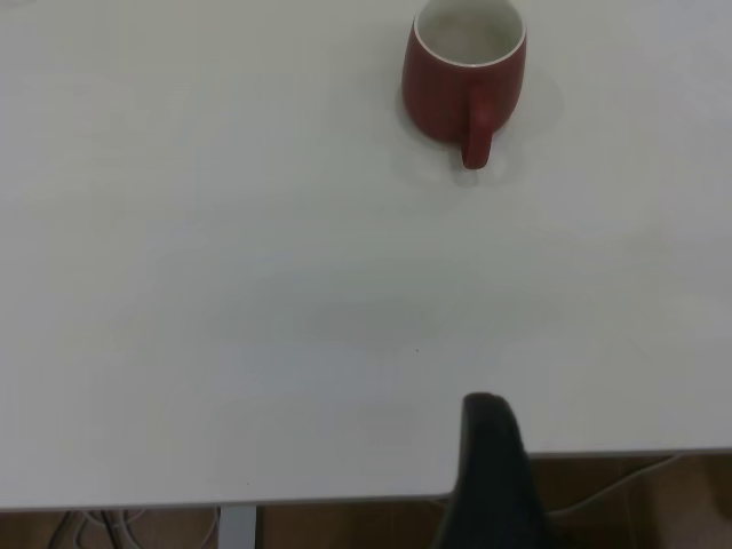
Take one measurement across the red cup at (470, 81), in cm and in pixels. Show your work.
Actual span ≈ 8.7 cm
Edge pixels: (403, 71), (519, 89)
Span in the image = √((519 − 403)² + (89 − 71)²) = 117 px
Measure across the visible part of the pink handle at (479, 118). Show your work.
Actual span ≈ 6.1 cm
Edge pixels: (474, 168), (483, 88)
Span in the image = √((483 − 474)² + (168 − 88)²) = 81 px
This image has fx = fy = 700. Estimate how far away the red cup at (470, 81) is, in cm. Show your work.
Depth = focal length × actual span ÷ span in the image = 700 × 8.7 ÷ 117 = 52.1 cm
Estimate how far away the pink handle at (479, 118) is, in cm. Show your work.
Depth = focal length × actual span ÷ span in the image = 700 × 6.1 ÷ 81 = 52.7 cm
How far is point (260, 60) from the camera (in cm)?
59.3
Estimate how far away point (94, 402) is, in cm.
47.0
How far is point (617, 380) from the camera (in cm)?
47.5
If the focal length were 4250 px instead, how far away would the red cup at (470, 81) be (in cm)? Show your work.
Depth = focal length × actual span ÷ span in the image = 4250 × 8.7 ÷ 117 = 316.0 cm
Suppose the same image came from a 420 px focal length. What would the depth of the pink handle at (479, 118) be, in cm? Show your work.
Depth = focal length × actual span ÷ span in the image = 420 × 6.1 ÷ 81 = 31.6 cm
